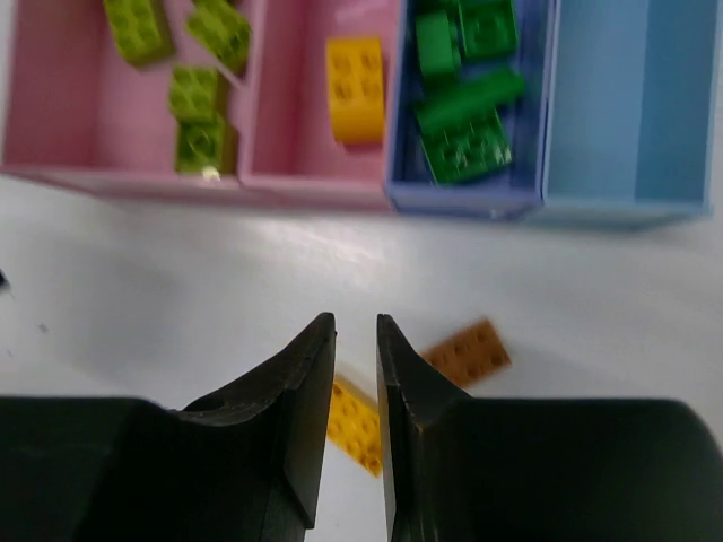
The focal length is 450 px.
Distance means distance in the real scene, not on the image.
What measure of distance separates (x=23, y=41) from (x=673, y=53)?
367 millimetres

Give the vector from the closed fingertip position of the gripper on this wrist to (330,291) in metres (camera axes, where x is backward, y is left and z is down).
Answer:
(-0.144, 0.021, -0.003)

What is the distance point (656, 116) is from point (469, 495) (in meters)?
0.287

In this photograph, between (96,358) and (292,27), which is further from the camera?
(96,358)

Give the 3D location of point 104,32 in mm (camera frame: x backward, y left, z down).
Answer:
(-314, 191, -169)

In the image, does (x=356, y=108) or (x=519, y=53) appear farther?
(x=519, y=53)

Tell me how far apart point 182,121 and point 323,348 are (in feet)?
0.773

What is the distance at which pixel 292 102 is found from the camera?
11.02 inches

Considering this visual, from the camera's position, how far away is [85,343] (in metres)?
0.315

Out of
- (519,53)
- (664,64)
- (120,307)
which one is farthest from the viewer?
(120,307)

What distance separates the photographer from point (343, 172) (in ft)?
0.958

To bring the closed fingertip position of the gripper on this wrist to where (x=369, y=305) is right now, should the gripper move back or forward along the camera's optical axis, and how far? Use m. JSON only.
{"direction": "forward", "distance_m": 0.141}

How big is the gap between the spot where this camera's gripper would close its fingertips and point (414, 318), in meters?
0.141

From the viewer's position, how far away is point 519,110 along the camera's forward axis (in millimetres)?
267

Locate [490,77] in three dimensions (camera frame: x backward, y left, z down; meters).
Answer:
(-0.258, -0.070, -0.112)

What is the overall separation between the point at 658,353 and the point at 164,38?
377 mm

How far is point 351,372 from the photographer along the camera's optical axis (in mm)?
290

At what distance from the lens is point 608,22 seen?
27.3 cm

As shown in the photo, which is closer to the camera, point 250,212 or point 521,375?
point 521,375

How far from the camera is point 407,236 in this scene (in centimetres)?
28.8

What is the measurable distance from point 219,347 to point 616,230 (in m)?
0.268

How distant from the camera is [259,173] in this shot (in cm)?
24.0

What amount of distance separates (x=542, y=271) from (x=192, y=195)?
0.227 meters

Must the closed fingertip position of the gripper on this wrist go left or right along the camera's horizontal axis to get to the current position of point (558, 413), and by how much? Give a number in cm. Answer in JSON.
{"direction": "right", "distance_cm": 2.0}

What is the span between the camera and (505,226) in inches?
11.03

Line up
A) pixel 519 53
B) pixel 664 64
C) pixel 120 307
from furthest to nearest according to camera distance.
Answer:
1. pixel 120 307
2. pixel 519 53
3. pixel 664 64

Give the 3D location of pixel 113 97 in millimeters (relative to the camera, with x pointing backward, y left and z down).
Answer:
(-315, 185, -122)
